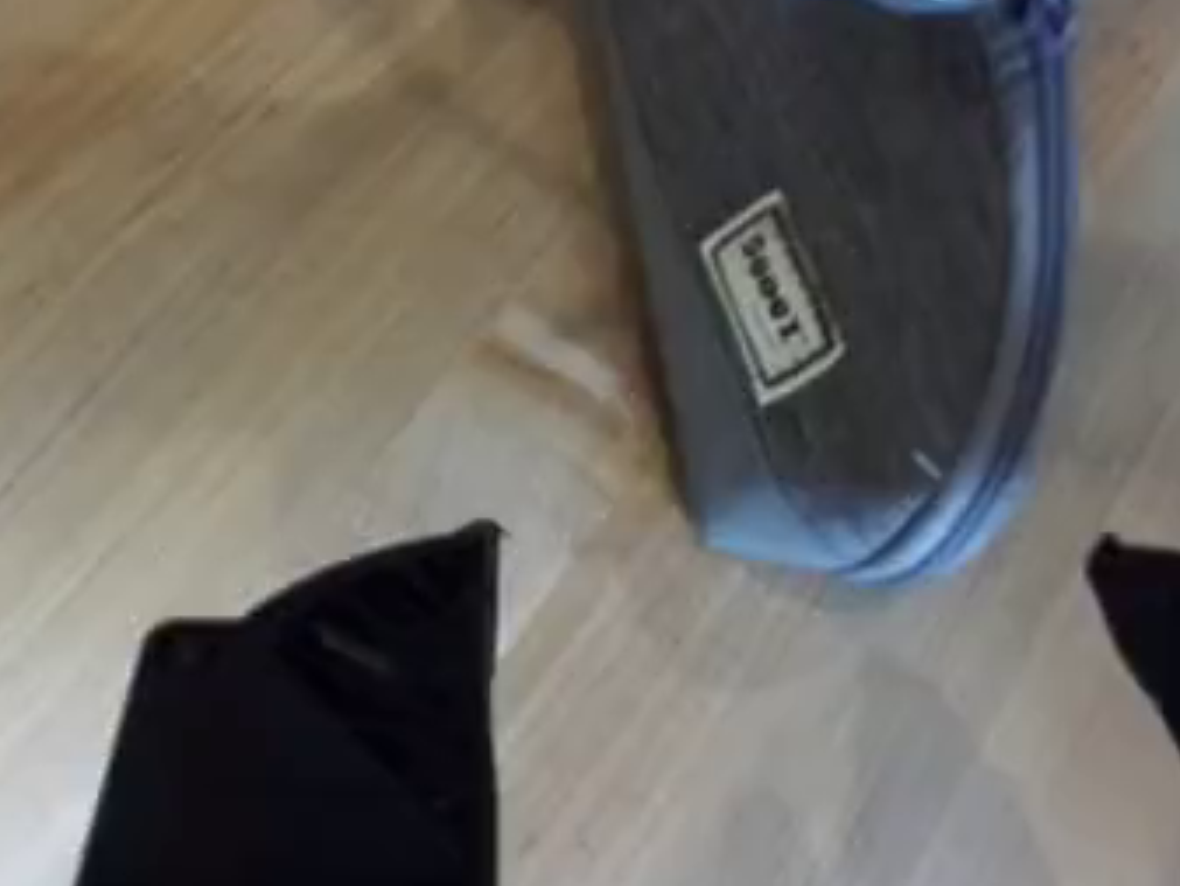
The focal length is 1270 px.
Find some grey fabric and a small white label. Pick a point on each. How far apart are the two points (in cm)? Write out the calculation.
Grey fabric: at (810, 99), depth: about 24.7 cm
Small white label: at (754, 260), depth: about 25.7 cm
Difference in the image plane: about 3.1 cm
Depth difference = 25.7 - 24.7 = 1.0 cm
Distance = sqrt(difference in the image plane^2 + depth difference^2) = sqrt(3.1^2 + 1.0^2) = 3.3 cm
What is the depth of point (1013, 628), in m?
0.284
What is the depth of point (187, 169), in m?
0.281
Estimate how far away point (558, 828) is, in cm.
24.5
